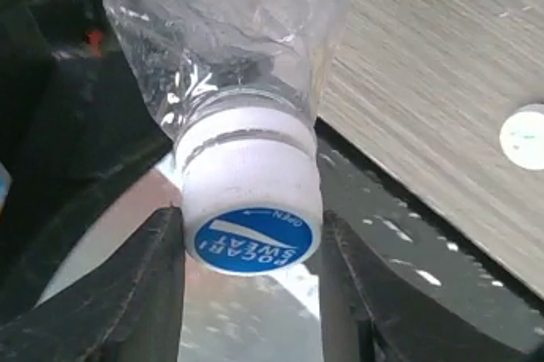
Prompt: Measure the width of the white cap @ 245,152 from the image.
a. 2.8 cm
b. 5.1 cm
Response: a.

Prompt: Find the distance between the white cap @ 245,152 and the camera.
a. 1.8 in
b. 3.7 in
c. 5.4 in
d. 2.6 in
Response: c.

